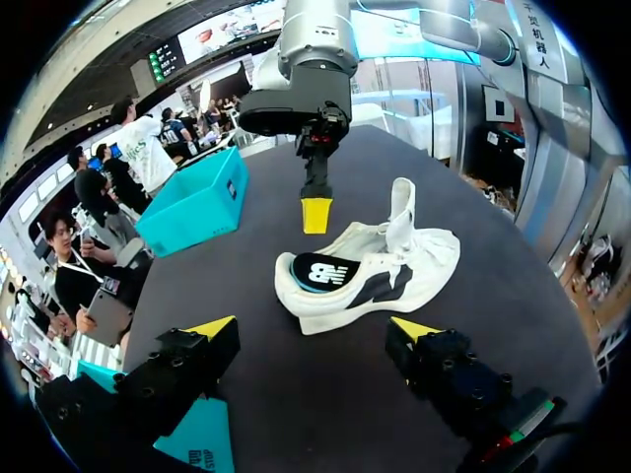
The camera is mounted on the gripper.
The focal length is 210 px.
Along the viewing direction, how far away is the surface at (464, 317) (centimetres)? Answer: 23.5
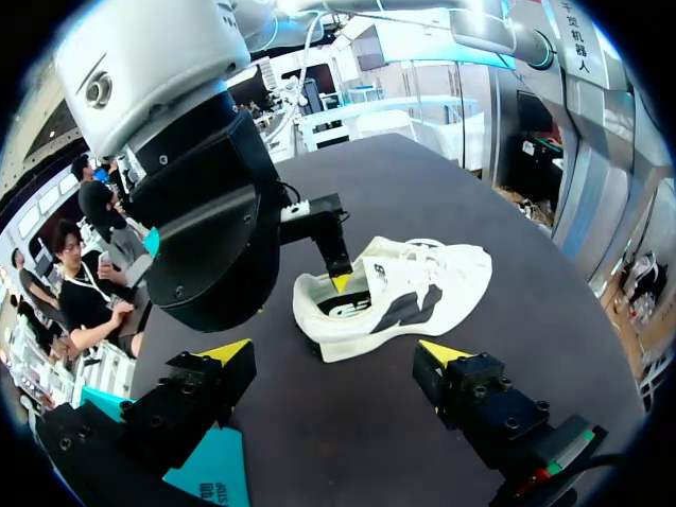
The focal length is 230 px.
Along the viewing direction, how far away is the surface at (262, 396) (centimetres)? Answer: 25.5
